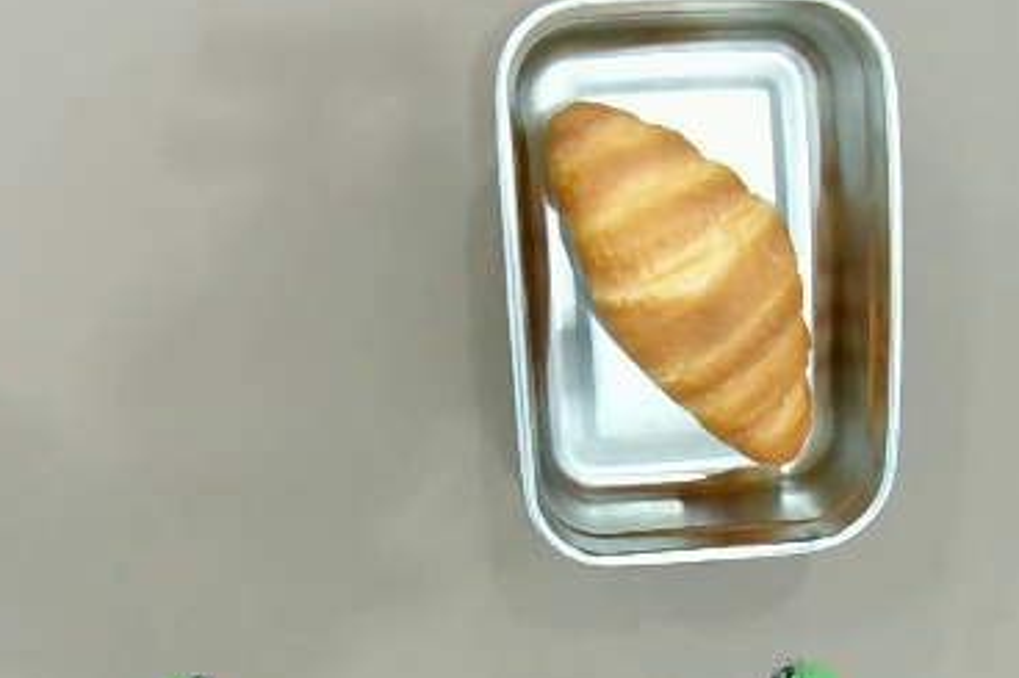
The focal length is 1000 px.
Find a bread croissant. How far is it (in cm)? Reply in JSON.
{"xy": [688, 255], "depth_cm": 30.8}
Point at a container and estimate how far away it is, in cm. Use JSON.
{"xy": [773, 76], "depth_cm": 33.5}
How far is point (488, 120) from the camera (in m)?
0.346
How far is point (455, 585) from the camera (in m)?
0.395
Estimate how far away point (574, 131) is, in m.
0.320
